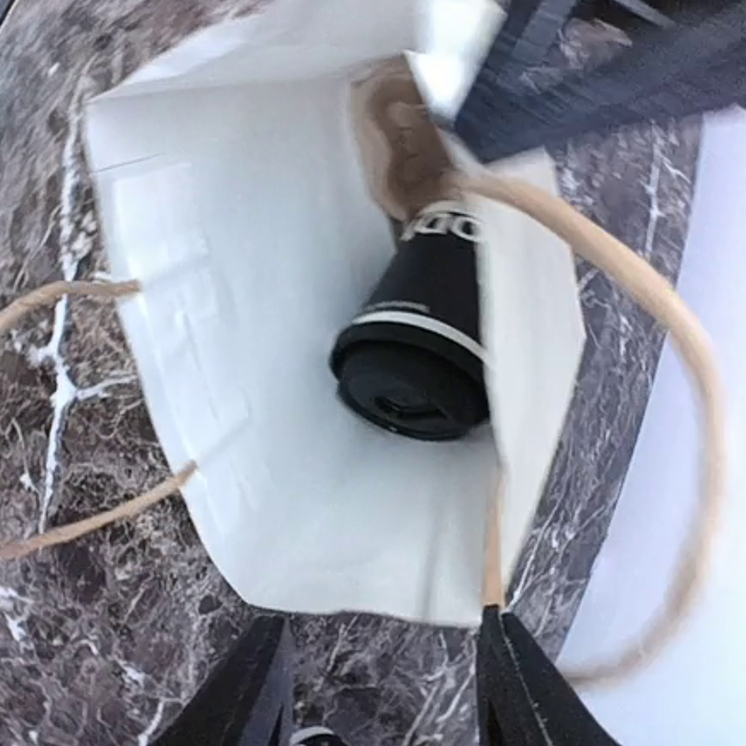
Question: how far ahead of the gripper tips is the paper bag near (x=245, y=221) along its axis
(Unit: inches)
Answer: roughly 7.6 inches

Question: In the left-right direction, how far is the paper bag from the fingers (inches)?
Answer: 2.5 inches left

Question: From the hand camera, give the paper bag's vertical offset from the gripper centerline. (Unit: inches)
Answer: 1.0 inches up

